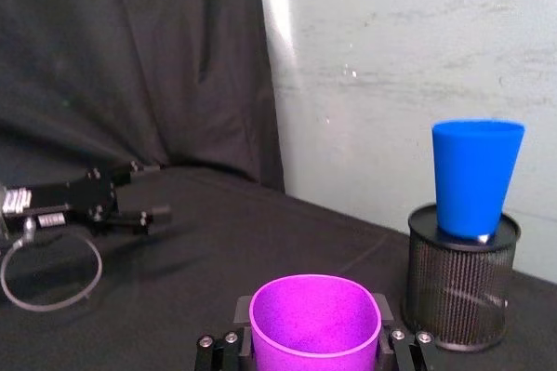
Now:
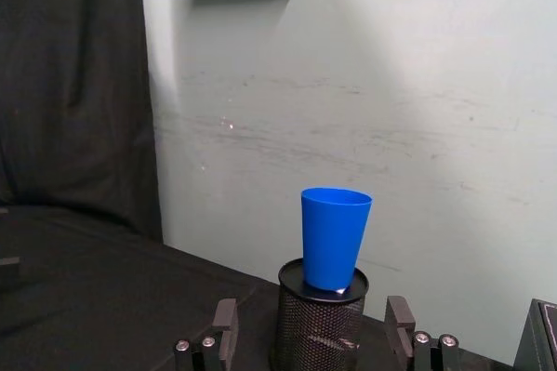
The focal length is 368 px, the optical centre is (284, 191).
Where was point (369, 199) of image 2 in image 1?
[521, 128]
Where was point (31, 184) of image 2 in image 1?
[179, 148]
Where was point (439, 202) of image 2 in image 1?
out of view
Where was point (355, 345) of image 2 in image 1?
[503, 302]
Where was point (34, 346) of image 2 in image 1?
[189, 282]
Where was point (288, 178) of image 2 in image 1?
[419, 122]
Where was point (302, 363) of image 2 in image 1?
[438, 314]
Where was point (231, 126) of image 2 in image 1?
[354, 74]
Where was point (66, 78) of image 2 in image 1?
[197, 48]
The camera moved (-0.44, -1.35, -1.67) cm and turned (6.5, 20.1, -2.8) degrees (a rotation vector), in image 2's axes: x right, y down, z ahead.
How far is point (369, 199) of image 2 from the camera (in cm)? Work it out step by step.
Same point in image 1: (521, 128)
Lens distortion: small
Without the rotation = (521, 128) rotated by (-6.5, -20.1, 2.8) degrees = (367, 183)
Disparity in y = 183 - 199 = -16 px
Pixels from centre = 183 - 191 = -8 px
Depth = (focal length · move down - pixels from centre · move ahead) / disparity = (368 · (-1.35) - (-8) · (-1.67)) / (-16) = (-496.8 - 13.36) / (-16) = -510.16 / (-16) = 31.9 cm
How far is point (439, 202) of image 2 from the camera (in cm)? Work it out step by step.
Same point in image 1: out of view, so can't triangulate
Depth ≈ 64.2 cm
